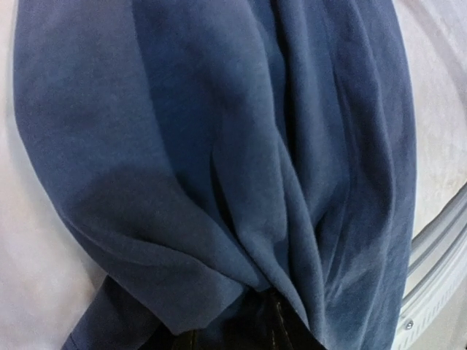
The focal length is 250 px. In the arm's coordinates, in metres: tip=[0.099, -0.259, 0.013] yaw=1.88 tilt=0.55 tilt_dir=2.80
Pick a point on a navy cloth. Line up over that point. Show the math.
Navy cloth: pixel (220, 145)
Going straight down, the gripper lands at: (232, 299)
Error right in the image ≈ -0.005 m
Error up in the image ≈ 0.063 m
Image right, in the arm's axes = (cos(yaw), sin(yaw)) = (cos(1.88), sin(1.88)) = (-0.304, 0.953)
Image up, in the arm's axes = (-sin(yaw), cos(yaw)) = (-0.953, -0.304)
Move = error right × image right + error up × image up = -0.005 × (-0.304, 0.953) + 0.063 × (-0.953, -0.304) = (-0.059, -0.024) m
Goal = tip + move = (0.099, -0.259) + (-0.059, -0.024) = (0.040, -0.283) m
Distance to move = √((-0.059)² + (-0.024)²) = 0.064 m
Lined up already (within 0.02 m)? 0.064 ≥ 0.02, so no
